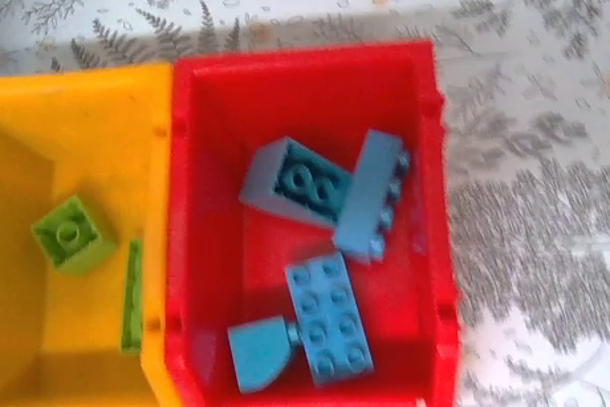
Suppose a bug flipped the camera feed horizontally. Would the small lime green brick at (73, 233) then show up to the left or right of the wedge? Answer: right
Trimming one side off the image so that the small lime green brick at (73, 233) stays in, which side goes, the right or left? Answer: right
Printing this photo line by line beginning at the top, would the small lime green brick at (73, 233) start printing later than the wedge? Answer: no
